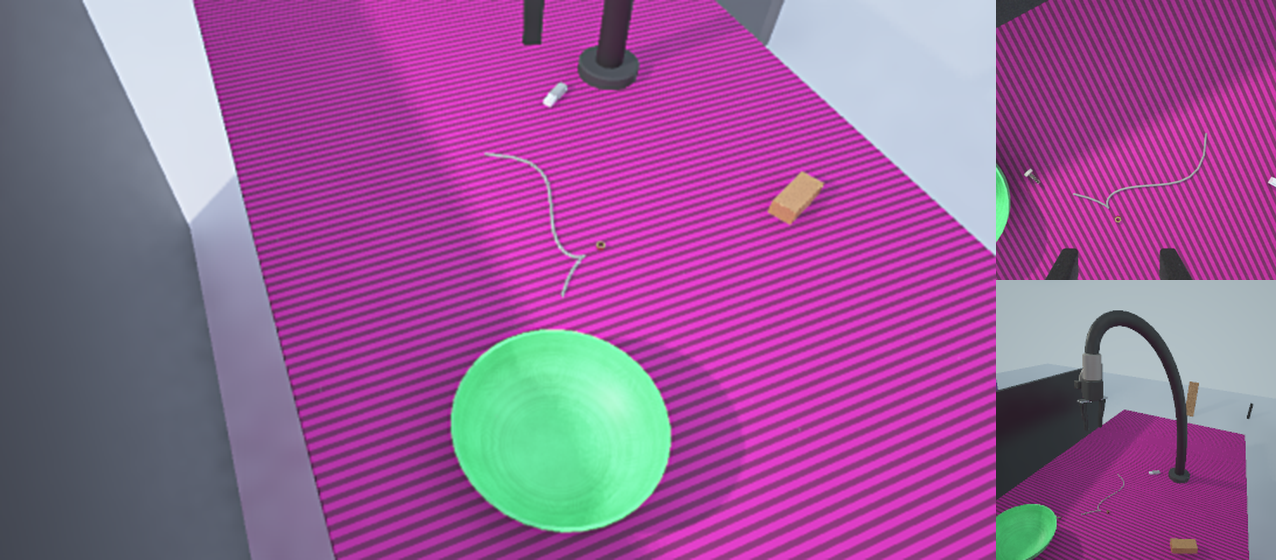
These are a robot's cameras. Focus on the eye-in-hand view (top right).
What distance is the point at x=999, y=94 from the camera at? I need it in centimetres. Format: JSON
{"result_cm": 37.2}
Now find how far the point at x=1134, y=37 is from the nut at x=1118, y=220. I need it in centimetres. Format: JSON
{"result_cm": 31.1}
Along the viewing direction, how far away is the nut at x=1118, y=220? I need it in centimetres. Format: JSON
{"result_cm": 40.0}
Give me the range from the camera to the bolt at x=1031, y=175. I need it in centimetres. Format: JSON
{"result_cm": 37.8}
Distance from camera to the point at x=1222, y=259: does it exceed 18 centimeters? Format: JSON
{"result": true}
